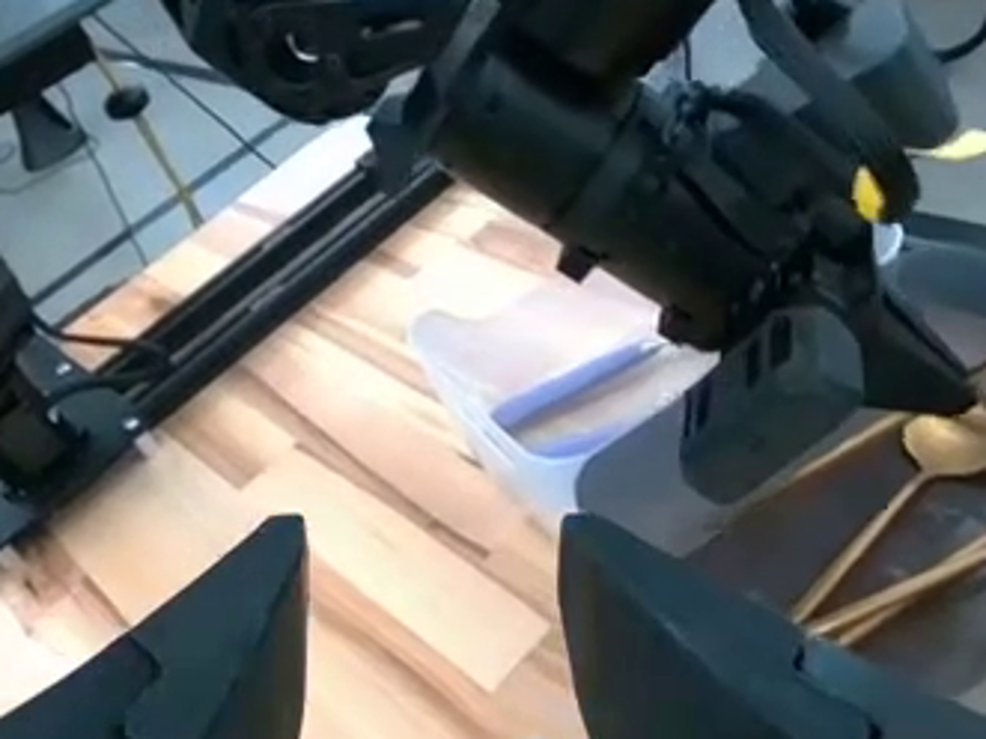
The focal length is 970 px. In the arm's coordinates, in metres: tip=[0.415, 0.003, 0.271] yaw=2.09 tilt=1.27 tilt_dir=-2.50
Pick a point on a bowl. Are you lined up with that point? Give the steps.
Bowl: at (528, 373)
Going straight down, the gripper lands: below the image
Gap right in the image ≈ -0.017 m
Gap up in the image ≈ 0.354 m
Image right, in the arm's axes = (cos(yaw), sin(yaw)) = (cos(2.09), sin(2.09)) = (-0.496, 0.868)
Image up, in the arm's axes = (-sin(yaw), cos(yaw)) = (-0.868, -0.496)
Move = gap right * image right + gap up * image up = -0.017 * (-0.496, 0.868) + 0.354 * (-0.868, -0.496) = (-0.299, -0.190) m
New position = tip + move = (0.415, 0.003) + (-0.299, -0.190) = (0.116, -0.187) m
Length of the move = sqrt((-0.299)^2 + (-0.190)^2) = 0.354 m
Lined up (within 0.02 m)? 0.354 >= 0.02, so no
